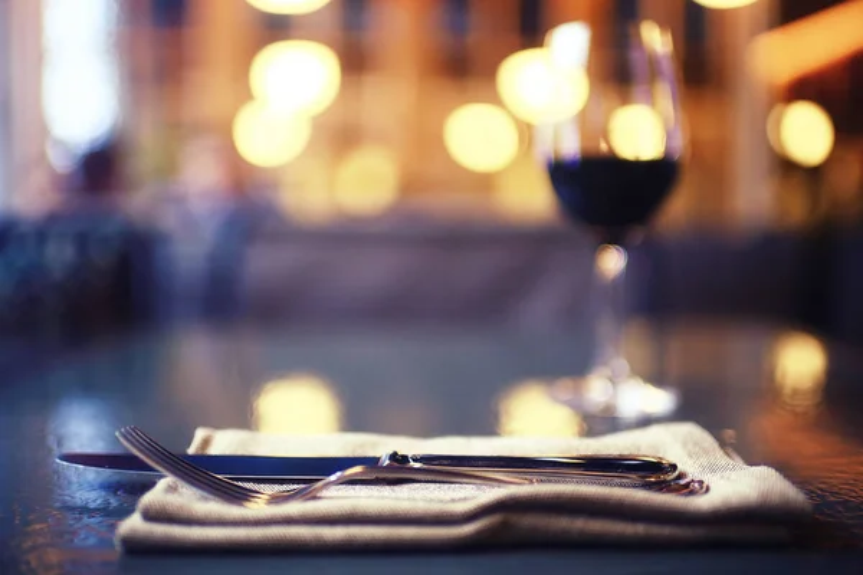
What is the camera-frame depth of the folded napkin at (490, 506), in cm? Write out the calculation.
Edge pixels: (141, 497), (804, 493)
Actual size across the view ≈ 18.4 cm
Size in the image = √((804 - 141)² + (497 - 493)²) = 663 px
Focal length ≈ 950 px
Distance from the camera = focal length × actual size / size in the image = 950 × 18.4 / 663 = 26.4 cm
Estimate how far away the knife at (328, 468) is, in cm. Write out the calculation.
Edge pixels: (69, 464), (675, 468)
Actual size across the view ≈ 19.3 cm
Size in the image = √((675 - 69)² + (468 - 464)²) = 606 px
Distance from the camera = focal length × actual size / size in the image = 950 × 19.3 / 606 = 30.3 cm
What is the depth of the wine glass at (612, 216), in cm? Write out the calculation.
Edge pixels: (637, 27), (634, 421)
Actual size across the view ≈ 24.0 cm
Size in the image = √((637 - 634)² + (421 - 27)²) = 394 px
Distance from the camera = focal length × actual size / size in the image = 950 × 24.0 / 394 = 57.9 cm
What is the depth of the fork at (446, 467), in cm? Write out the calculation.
Edge pixels: (130, 452), (706, 485)
Actual size across the view ≈ 16.7 cm
Size in the image = √((706 - 130)² + (485 - 452)²) = 577 px
Distance from the camera = focal length × actual size / size in the image = 950 × 16.7 / 577 = 27.5 cm
